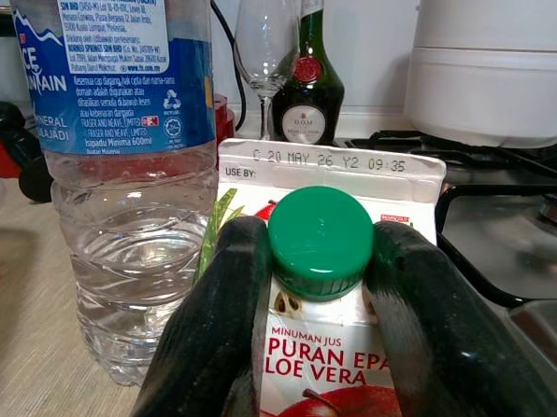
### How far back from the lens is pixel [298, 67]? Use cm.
44.7

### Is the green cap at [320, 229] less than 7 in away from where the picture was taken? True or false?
True.

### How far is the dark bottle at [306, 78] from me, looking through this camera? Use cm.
44.8

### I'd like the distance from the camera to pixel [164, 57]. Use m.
0.110

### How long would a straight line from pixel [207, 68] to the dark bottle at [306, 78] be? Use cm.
34.4

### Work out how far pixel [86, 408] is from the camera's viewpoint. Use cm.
14.9

